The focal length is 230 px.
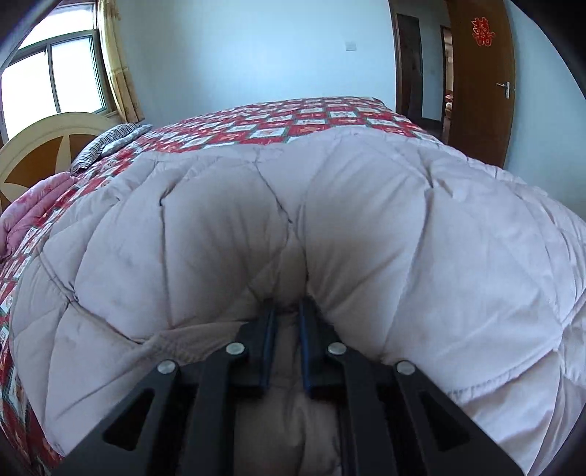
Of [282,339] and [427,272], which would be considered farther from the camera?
[282,339]

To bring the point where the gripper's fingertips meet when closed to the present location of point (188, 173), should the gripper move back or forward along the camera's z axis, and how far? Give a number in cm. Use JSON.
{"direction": "forward", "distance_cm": 3.4}

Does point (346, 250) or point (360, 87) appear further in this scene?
point (360, 87)

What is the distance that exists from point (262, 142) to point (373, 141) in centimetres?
30.1

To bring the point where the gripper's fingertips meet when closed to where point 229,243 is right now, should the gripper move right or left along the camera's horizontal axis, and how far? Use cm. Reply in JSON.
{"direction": "left", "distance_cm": 3.1}

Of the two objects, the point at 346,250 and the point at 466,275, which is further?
the point at 346,250

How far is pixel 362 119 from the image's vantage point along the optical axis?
1.596ft

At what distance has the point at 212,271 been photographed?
107mm

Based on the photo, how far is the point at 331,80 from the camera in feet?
4.987

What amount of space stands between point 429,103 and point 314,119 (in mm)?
3560

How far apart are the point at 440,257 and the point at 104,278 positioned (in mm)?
178

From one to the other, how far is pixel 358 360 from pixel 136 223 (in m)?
0.142

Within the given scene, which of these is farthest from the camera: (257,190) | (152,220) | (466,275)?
(257,190)

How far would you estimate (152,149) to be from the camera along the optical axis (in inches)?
24.68

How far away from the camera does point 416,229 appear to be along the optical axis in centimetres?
9.1

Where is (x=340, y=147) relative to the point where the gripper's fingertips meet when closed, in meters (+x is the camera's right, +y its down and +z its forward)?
(0.037, -0.109, 0.014)

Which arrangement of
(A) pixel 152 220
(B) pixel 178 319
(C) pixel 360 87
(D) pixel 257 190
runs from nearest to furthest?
(B) pixel 178 319 < (A) pixel 152 220 < (D) pixel 257 190 < (C) pixel 360 87

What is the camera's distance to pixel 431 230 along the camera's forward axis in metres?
0.088

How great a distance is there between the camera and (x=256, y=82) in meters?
1.581

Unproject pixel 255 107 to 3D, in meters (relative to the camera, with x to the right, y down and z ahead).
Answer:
(-0.150, -0.706, 0.941)

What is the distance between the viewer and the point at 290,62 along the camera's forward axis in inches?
56.52

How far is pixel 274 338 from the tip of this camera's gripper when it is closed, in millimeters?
38

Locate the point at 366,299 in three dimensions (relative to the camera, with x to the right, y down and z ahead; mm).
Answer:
(35, 22, 93)

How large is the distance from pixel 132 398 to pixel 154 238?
0.087 metres

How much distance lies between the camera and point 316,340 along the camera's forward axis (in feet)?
0.269

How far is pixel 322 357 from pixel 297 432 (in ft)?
0.116

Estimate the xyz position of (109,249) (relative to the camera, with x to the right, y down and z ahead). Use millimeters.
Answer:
(-113, -1, 112)
